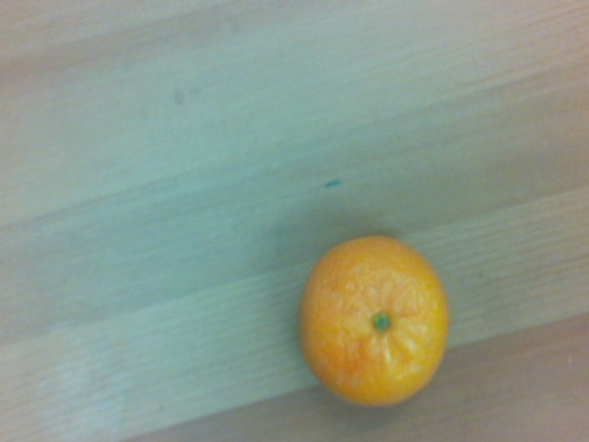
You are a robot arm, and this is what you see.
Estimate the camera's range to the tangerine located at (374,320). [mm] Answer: 253 mm
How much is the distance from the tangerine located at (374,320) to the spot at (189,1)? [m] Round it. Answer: 0.14 m
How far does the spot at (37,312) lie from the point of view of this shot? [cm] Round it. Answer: 29 cm
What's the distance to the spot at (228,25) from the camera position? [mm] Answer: 303 mm
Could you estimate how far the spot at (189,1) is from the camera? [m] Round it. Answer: 0.30 m
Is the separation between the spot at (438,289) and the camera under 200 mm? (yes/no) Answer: No
